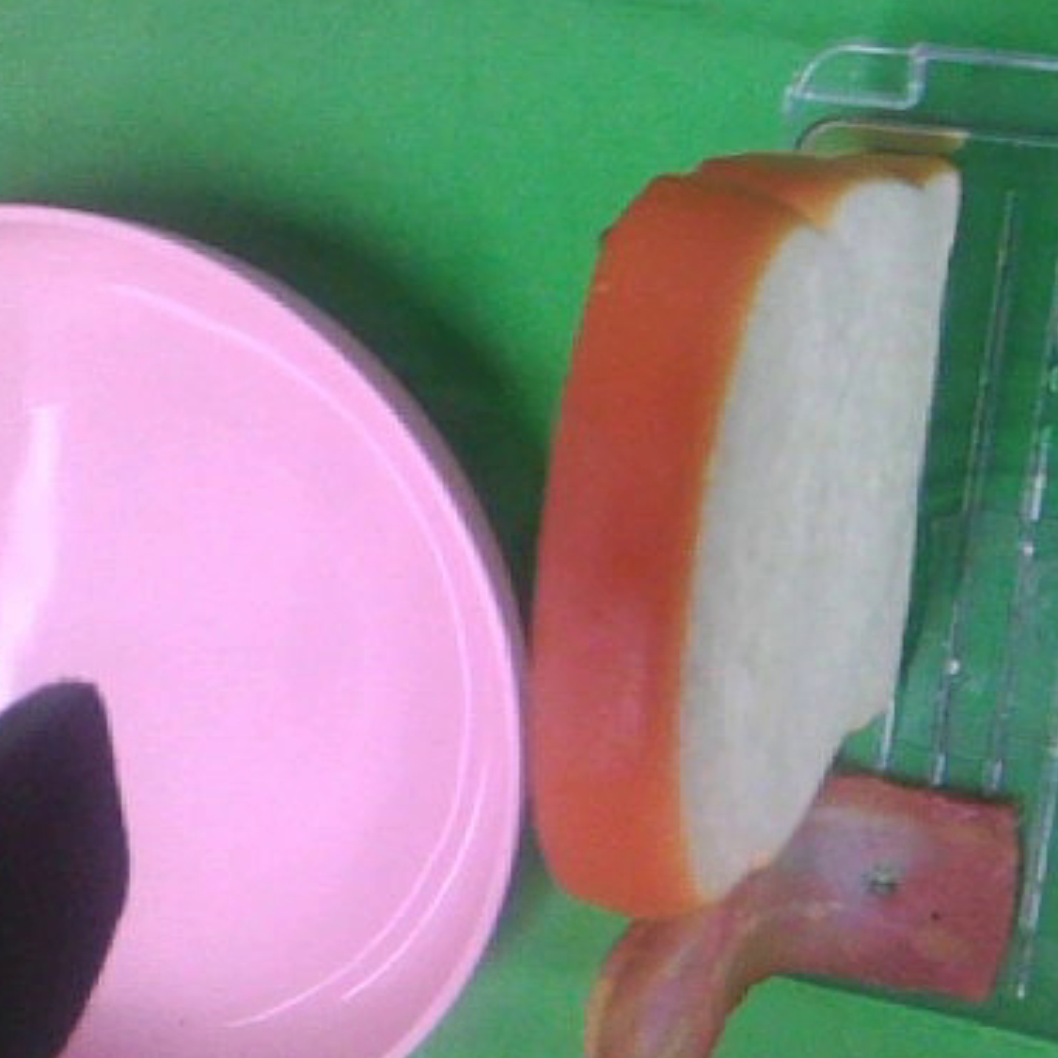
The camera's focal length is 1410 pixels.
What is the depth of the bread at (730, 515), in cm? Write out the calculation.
Physical size ~ 9.3 cm
Endpoints: (679, 913), (777, 157)
Size in pixels = sqrt((777 - 679)**2 + (913 - 157)**2) = 762 px
Distance = focal length * physical size / size in pixels = 1410 * 9.3 / 762 = 17.2 cm
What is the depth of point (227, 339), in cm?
30.4
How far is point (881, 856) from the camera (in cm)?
28.5
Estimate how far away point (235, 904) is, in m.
0.32
